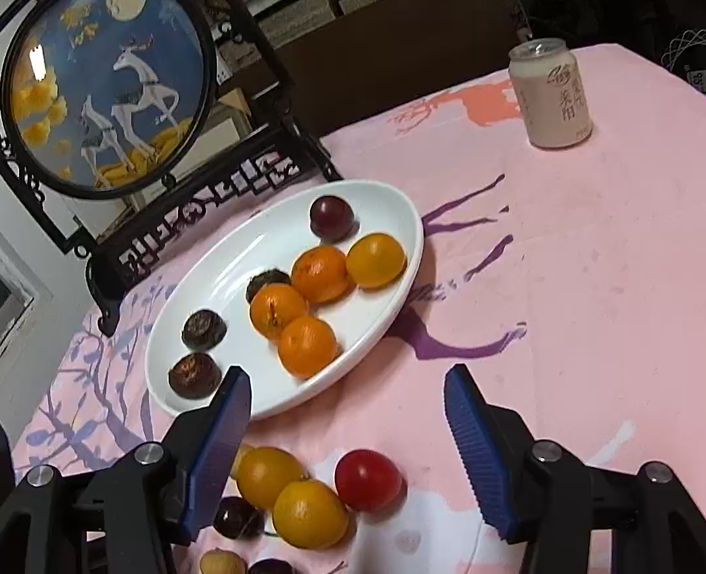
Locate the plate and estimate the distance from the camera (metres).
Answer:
[224, 269], 0.403 metres

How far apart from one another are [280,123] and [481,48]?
2.458 feet

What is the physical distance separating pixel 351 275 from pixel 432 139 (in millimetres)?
240

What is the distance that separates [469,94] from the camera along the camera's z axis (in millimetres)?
483

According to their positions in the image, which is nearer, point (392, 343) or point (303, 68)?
point (392, 343)

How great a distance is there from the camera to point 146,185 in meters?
0.469

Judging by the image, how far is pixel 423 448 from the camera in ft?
0.637

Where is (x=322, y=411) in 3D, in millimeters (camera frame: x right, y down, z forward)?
(-19, 76, 240)

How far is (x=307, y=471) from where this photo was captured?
0.213 m

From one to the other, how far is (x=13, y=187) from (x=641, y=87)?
2.626 ft

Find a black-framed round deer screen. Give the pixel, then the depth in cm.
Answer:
(107, 81), 38.5 cm

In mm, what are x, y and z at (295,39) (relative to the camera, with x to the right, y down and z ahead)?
(-166, -708, 1000)

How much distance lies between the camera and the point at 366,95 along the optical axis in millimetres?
1073

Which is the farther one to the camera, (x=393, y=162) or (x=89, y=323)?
(x=89, y=323)

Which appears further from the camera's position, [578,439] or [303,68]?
[303,68]

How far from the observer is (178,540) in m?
0.061

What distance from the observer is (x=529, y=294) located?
22.6cm

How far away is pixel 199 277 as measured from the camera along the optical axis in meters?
0.395

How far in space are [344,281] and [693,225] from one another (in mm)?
247

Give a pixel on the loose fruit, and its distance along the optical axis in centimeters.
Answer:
(309, 513), 16.4 centimeters
